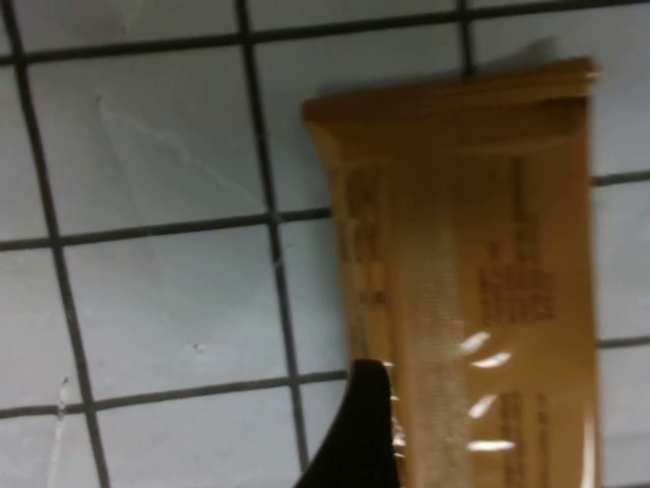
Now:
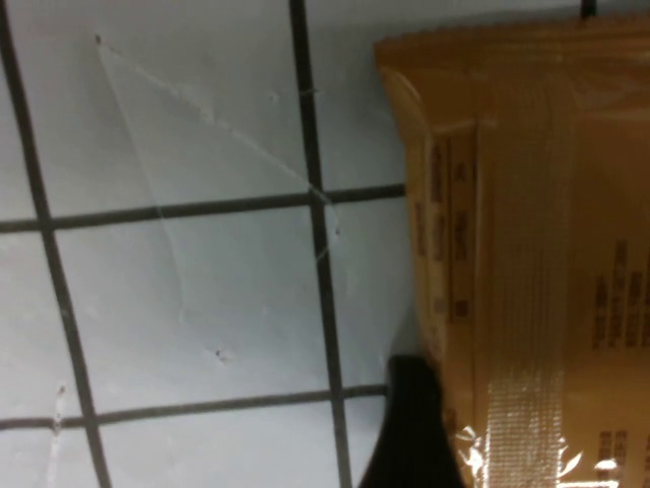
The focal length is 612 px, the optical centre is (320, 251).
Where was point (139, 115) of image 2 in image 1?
[131, 156]
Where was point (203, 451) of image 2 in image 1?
[183, 432]
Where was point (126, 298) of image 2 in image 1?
[119, 302]
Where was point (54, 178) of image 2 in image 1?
[63, 206]
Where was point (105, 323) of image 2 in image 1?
[102, 323]
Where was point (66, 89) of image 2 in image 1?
[74, 137]
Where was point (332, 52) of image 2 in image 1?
[281, 106]
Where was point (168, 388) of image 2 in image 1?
[153, 378]
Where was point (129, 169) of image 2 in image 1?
[123, 198]
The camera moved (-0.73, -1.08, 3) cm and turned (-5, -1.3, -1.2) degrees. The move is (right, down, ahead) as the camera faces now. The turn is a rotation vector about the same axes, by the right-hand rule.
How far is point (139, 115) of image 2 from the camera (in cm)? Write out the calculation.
In image 1: (131, 156)
Lens distortion: small
Without the rotation = (131, 156) rotated by (5, 1.3, 1.2) degrees = (146, 97)
Disparity in y = 97 - 115 = -18 px
Pixels from centre = 97 - 251 = -154 px
Depth = (focal length × move down - pixels from centre × move ahead) / disparity = (612 × (-1.08) - (-154) × 3) / (-18) = (-660.96 - (-462)) / (-18) = -198.96 / (-18) = 11.1 cm
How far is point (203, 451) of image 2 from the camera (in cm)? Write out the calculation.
In image 1: (183, 432)
Lens distortion: small
Without the rotation = (183, 432) rotated by (5, 1.3, 1.2) degrees = (197, 372)
Disparity in y = 372 - 451 = -79 px
Pixels from centre = 372 - 251 = 121 px
Depth = (focal length × move down - pixels from centre × move ahead) / disparity = (612 × (-1.08) - 121 × 3) / (-79) = (-660.96 - 363) / (-79) = -1023.96 / (-79) = 13.0 cm
